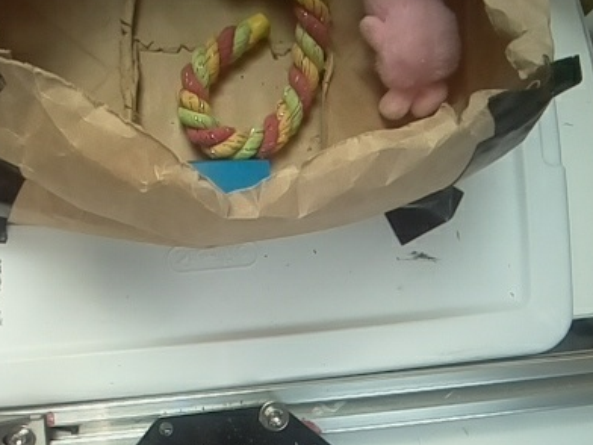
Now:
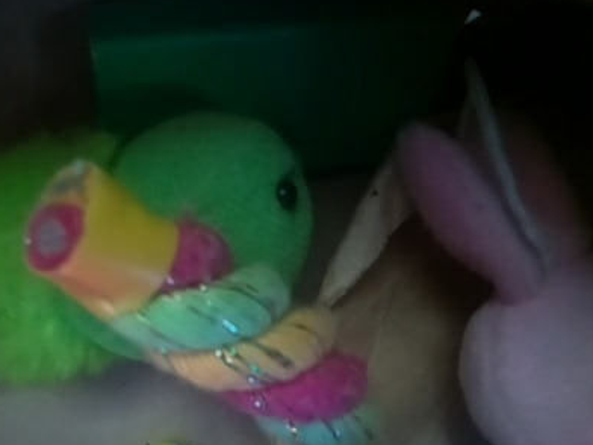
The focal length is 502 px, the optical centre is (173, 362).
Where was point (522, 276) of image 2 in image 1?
out of view
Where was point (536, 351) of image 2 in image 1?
out of view
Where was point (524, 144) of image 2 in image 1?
out of view
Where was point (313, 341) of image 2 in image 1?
out of view
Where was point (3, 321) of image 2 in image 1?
out of view
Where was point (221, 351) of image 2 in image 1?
out of view
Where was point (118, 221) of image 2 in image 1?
out of view
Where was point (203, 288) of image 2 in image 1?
out of view
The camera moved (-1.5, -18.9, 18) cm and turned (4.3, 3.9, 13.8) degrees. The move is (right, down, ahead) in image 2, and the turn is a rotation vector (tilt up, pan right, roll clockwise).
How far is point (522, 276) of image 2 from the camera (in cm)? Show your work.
Match in image 1: out of view, so can't triangulate
Depth by eye ≈ 7.5 cm
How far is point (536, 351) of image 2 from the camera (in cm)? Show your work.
Match in image 1: out of view, so can't triangulate
Depth by eye ≈ 7.5 cm
